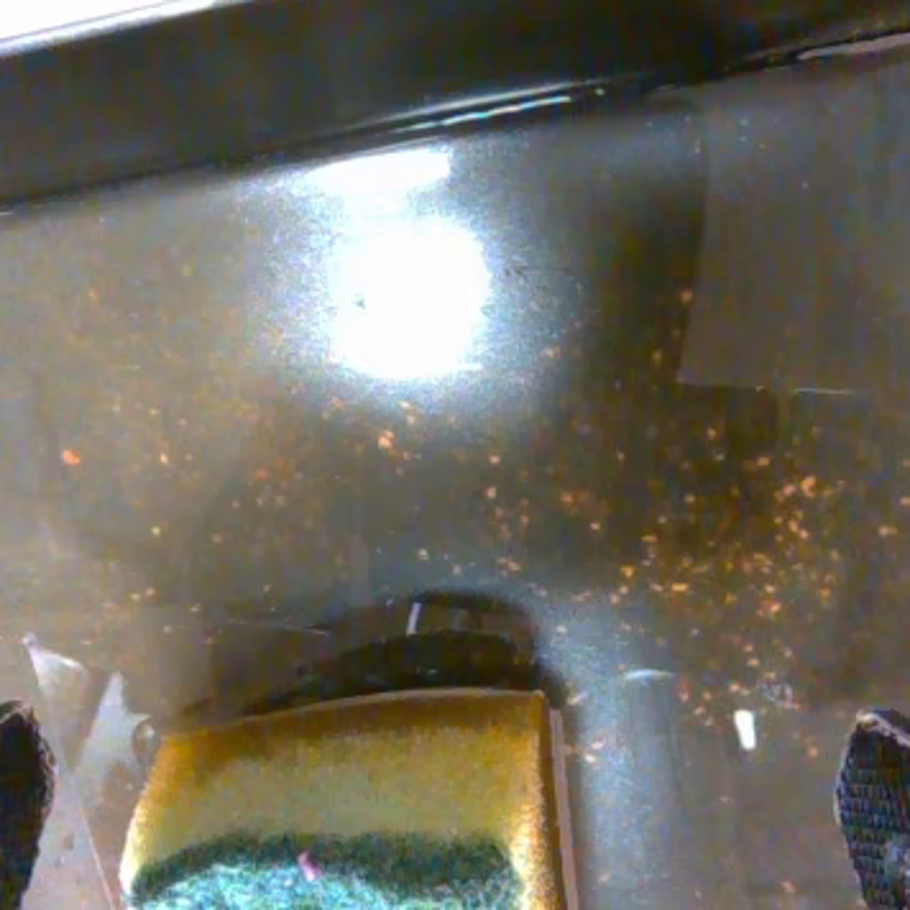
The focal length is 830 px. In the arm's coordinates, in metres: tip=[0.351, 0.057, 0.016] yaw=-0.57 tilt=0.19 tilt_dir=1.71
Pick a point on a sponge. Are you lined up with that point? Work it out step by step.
Sponge: pixel (346, 806)
Going straight down, the gripper lands at: (453, 679)
Offset right in the picture ≈ -0.011 m
Offset up in the picture ≈ -0.008 m
Picture right, in the arm's axes = (cos(yaw), sin(yaw)) = (cos(-0.57), sin(-0.57)) = (0.842, -0.540)
Picture up, in the arm's axes = (-sin(yaw), cos(yaw)) = (0.540, 0.842)
Move = offset right × picture right + offset up × picture up = -0.011 × (0.842, -0.540) + (-0.008) × (0.540, 0.842) = (-0.014, -0.001) m
Goal = tip + move = (0.351, 0.057) + (-0.014, -0.001) = (0.337, 0.056) m
Distance to move = √((-0.014)² + (-0.001)²) = 0.014 m
Lined up (within 0.02 m)? 0.014 < 0.02, so yes
